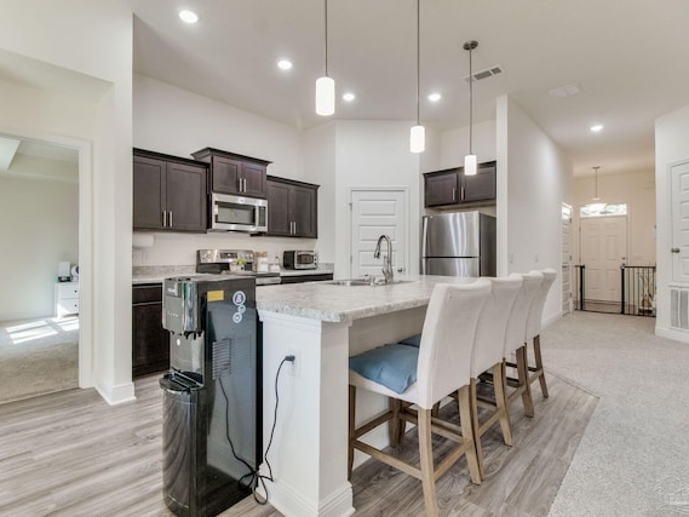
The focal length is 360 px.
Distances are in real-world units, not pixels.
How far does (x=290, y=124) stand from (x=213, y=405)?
4582mm

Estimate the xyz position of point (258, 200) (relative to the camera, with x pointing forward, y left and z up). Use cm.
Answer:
(440, 106, 72)

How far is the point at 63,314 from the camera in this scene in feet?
20.6

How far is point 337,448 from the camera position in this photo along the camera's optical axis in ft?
5.03

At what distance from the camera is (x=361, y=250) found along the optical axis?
5126mm

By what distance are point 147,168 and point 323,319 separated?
3095 mm

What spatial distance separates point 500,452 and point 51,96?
423cm

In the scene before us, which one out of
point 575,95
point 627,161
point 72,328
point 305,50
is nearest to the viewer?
point 305,50

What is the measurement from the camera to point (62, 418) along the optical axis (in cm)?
246

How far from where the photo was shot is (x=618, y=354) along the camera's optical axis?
166 inches

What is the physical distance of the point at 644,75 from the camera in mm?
3957

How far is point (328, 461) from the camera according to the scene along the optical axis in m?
1.49

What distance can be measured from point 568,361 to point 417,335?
8.33 ft

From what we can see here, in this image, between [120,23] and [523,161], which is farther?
[523,161]

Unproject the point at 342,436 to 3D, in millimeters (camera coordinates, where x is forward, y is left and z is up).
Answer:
(1558, 12, -771)

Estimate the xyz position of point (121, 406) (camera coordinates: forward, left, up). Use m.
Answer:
(2.66, 1.68, -1.11)

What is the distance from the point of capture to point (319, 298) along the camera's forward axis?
5.55 ft

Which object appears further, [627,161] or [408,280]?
[627,161]

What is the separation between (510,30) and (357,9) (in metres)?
1.36

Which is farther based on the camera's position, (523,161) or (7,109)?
(523,161)

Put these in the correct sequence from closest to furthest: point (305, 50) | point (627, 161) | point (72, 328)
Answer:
point (305, 50), point (72, 328), point (627, 161)

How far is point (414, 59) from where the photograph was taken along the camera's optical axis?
361 centimetres

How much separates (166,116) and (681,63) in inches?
214
